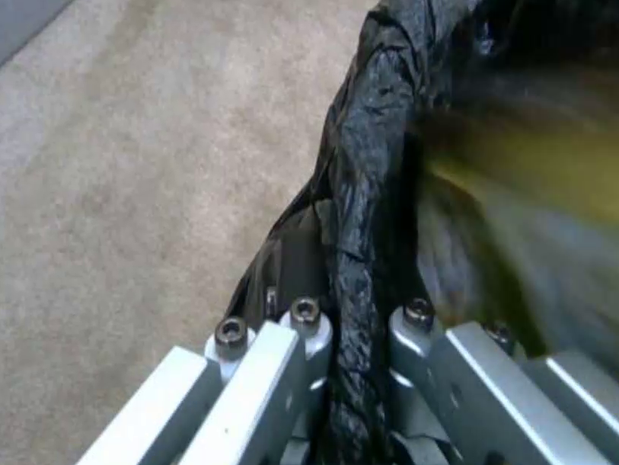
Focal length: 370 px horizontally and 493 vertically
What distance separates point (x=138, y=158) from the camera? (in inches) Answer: About 20.4 inches
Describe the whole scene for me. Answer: A metal gripper is closed around the edge of a crinkled black plastic bag, with a beige carpet visible on the left. On the right, something yellowish and dark is blurred, so it is hard to tell what it is.
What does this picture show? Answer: It shows a close-up of a gripper at the rim of a black plastic bag above a beige carpet.
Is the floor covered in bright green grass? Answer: No, it isn't.
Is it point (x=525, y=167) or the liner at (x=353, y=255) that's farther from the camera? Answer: Point (x=525, y=167)
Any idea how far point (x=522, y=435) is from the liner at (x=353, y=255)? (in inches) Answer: About 1.9 inches
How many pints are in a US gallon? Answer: There are eight pints in a US gallon.
